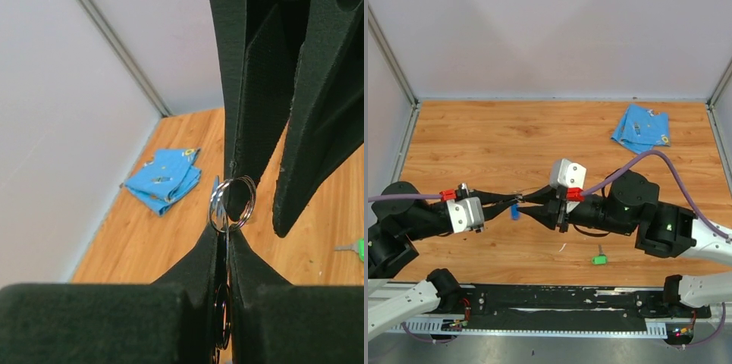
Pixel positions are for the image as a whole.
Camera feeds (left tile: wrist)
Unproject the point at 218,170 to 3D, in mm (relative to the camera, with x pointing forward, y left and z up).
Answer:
(773, -89, 28)

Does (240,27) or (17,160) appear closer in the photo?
(240,27)

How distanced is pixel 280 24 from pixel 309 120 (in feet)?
0.162

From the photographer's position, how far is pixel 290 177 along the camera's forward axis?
106mm

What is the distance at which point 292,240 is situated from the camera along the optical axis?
0.552m

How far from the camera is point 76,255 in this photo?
0.842 metres

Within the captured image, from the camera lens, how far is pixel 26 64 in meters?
0.778

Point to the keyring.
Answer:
(233, 202)

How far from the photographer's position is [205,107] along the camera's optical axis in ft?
3.405

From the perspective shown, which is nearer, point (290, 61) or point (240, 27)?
point (240, 27)

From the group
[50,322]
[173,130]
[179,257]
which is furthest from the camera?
[173,130]

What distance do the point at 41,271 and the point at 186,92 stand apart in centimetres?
62.9

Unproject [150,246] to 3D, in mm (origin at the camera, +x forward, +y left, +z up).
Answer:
(728, 65, -141)

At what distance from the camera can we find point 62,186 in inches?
32.64

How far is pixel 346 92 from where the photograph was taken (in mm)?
116

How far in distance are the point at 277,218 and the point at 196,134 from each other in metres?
0.819

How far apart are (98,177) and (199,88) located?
15.40 inches

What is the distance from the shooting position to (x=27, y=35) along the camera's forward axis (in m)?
0.784
